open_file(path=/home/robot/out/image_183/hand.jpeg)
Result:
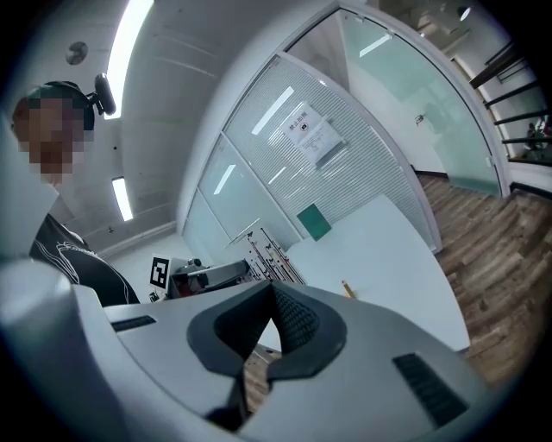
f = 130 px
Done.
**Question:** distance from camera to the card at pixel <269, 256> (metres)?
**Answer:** about 0.21 metres

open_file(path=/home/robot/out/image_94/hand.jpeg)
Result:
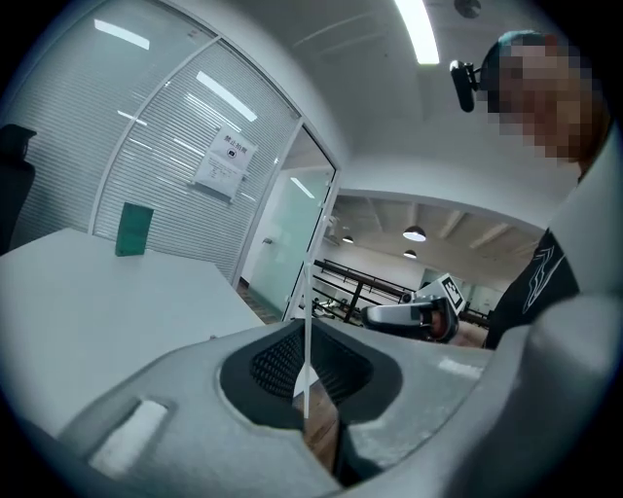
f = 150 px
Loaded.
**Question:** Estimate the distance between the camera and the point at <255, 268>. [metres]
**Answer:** about 2.47 metres

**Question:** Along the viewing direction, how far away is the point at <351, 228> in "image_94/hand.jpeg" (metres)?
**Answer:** about 6.14 metres

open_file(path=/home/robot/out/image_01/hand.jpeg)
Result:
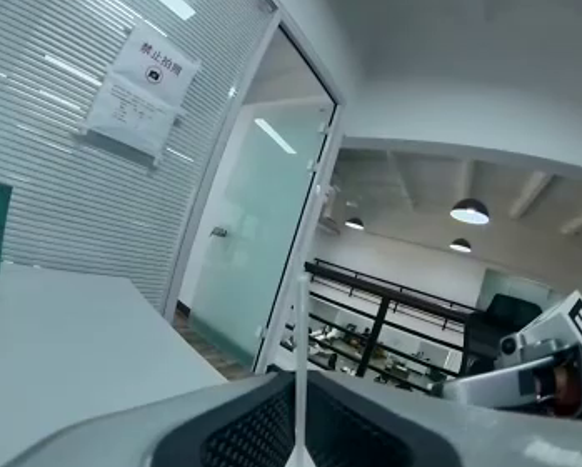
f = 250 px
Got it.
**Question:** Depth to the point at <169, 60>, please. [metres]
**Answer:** about 0.88 metres

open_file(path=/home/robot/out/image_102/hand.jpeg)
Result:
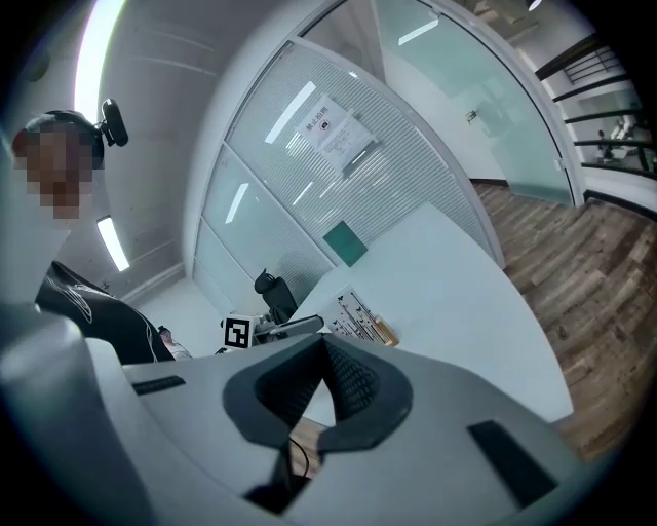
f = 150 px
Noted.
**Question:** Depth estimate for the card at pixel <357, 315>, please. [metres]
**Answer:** about 0.28 metres

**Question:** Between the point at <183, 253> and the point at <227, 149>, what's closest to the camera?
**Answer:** the point at <227, 149>

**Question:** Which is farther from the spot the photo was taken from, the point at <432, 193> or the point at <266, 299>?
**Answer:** the point at <266, 299>

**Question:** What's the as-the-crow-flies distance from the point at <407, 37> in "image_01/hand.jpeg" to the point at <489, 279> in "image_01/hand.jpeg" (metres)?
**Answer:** about 5.47 metres

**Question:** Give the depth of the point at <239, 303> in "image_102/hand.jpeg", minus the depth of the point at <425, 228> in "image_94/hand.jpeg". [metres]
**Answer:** -2.20 metres

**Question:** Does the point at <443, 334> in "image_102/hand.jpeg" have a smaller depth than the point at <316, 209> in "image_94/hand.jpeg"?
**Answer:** yes

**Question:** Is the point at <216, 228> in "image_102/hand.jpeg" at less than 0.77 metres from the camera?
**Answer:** no

